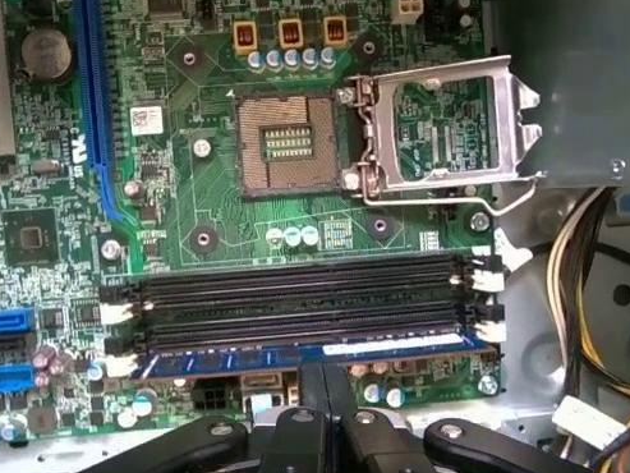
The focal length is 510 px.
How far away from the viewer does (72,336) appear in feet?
0.685

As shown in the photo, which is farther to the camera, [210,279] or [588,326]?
[588,326]

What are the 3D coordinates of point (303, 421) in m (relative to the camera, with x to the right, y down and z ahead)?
(-0.003, 0.042, 0.115)

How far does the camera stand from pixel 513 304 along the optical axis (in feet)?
0.773

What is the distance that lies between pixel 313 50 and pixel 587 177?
4.31 inches

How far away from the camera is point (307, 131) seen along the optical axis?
209 mm

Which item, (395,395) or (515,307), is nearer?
(395,395)

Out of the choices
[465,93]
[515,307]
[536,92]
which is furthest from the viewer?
[515,307]

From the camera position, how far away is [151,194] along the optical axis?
0.207 metres

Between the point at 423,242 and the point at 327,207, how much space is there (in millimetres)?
44

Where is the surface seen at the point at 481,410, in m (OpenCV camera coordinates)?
(0.076, 0.080, 0.237)

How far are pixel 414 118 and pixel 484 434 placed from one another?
13.9 centimetres

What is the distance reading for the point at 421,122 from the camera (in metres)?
0.215

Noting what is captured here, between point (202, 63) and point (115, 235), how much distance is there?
8.0cm

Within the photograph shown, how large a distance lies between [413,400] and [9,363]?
0.174 m

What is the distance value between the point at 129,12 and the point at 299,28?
70 millimetres

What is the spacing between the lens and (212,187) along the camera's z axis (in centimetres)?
20.9

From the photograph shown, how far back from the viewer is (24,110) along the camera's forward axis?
0.652 ft

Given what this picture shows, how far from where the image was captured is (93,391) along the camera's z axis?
8.31 inches

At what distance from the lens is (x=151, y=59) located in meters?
0.202

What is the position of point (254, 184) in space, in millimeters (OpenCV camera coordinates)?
(-25, -22, 209)

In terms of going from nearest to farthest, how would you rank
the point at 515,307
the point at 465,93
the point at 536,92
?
the point at 536,92 < the point at 465,93 < the point at 515,307

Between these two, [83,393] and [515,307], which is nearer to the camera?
[83,393]
